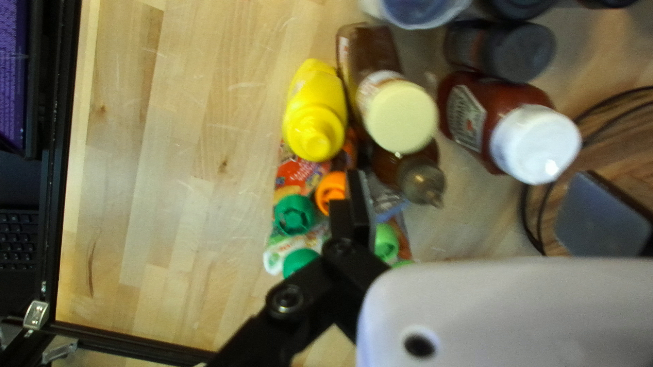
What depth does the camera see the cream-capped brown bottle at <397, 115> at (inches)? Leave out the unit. 7.1
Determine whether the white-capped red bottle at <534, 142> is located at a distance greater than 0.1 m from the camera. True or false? true
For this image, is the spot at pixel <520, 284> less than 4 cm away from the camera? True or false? false
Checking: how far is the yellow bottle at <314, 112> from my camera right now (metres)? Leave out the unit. 0.245
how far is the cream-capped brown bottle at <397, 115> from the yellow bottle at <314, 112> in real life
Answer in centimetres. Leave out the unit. 7.9
